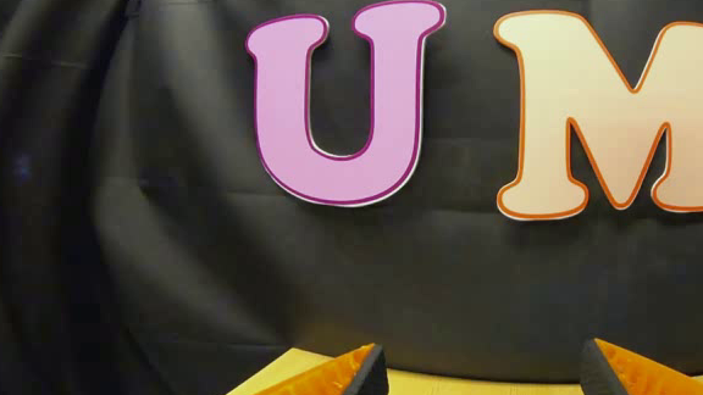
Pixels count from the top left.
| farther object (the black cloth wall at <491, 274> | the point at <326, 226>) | point at <326, 226> |
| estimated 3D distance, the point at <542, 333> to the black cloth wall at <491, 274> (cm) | 13 |
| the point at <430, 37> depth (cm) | 46 |
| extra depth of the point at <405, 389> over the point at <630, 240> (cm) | 14 |
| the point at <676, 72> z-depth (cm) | 33 |
